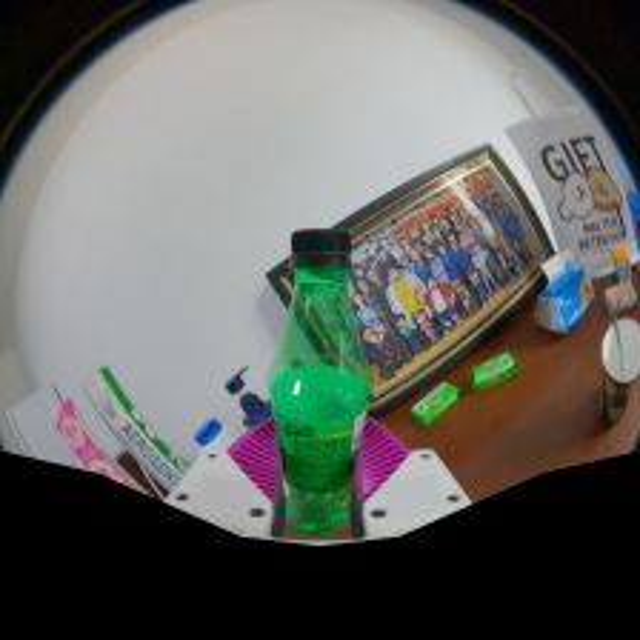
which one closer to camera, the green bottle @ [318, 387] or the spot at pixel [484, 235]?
Should be the green bottle @ [318, 387].
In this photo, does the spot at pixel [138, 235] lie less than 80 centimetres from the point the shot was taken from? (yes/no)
yes
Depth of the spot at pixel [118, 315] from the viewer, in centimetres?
52.9 centimetres from the camera.
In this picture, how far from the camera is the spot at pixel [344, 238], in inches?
The depth is 3.6 inches.
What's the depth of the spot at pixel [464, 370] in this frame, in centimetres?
I'd estimate 41.4 centimetres.
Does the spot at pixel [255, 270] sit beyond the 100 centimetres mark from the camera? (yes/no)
no
